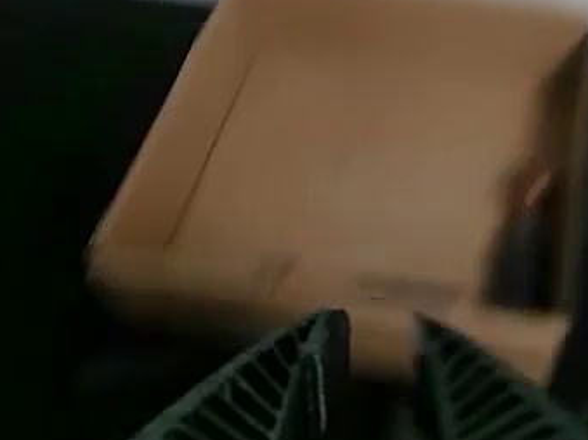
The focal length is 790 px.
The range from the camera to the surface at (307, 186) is 35.9cm.
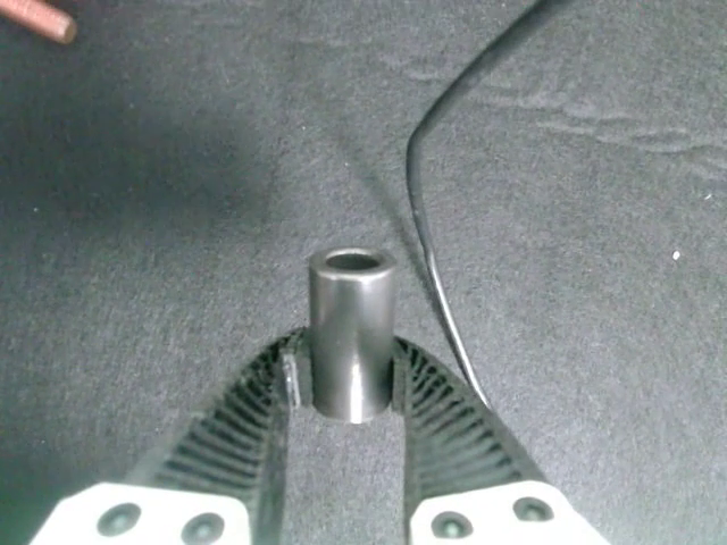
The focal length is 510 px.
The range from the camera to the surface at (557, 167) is 19.9cm.
